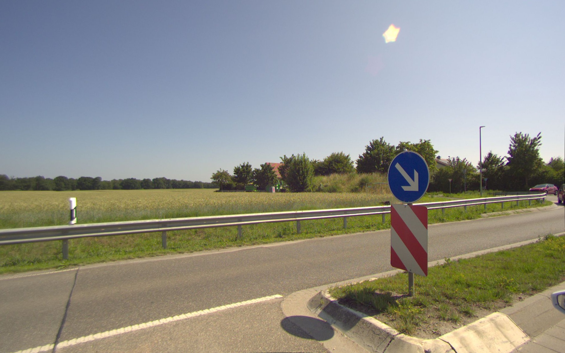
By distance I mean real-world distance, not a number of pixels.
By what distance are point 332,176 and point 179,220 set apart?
43240 mm

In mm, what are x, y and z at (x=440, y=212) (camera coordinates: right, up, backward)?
(6608, -1395, -12312)

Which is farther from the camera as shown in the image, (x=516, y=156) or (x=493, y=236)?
(x=516, y=156)

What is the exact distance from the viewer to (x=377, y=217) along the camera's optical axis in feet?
34.6

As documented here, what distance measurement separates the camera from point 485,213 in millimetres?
13791

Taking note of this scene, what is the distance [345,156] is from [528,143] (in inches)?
1291

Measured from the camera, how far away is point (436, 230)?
771 cm

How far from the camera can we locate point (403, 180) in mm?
3394

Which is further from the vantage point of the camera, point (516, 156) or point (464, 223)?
point (516, 156)

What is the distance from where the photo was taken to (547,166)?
191ft

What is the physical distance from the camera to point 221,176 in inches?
3130

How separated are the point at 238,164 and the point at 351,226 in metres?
70.8

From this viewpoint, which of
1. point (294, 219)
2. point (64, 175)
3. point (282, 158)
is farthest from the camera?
point (282, 158)

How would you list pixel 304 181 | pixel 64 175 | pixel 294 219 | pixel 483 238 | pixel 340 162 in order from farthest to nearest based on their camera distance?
pixel 340 162 → pixel 304 181 → pixel 294 219 → pixel 483 238 → pixel 64 175

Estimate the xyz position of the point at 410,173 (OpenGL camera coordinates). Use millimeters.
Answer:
(1495, 62, -3427)

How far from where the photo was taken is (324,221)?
1004 cm

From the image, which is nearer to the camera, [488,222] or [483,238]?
[483,238]

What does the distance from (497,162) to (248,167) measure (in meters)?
55.4

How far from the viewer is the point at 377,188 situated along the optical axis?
35.9 m

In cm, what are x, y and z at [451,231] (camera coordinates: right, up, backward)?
(431, -132, -750)

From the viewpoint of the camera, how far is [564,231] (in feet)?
20.6

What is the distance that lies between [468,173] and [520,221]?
5911 centimetres

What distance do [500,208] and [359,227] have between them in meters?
11.3
